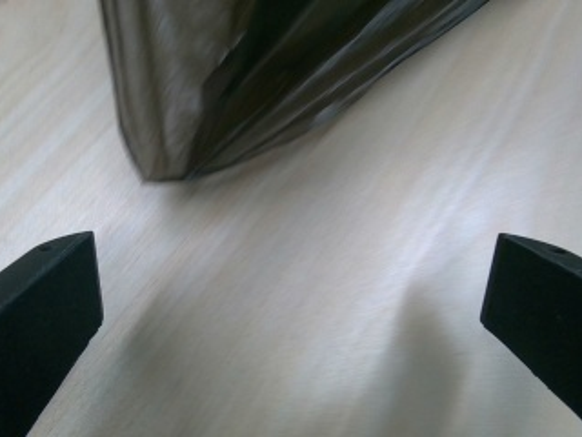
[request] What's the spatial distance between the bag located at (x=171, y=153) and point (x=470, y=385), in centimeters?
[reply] About 9.9 centimeters
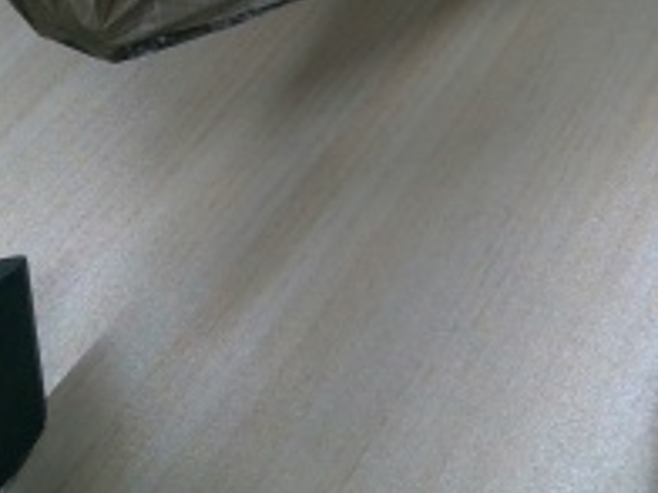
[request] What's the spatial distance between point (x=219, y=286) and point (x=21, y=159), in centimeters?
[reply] About 4.0 centimeters
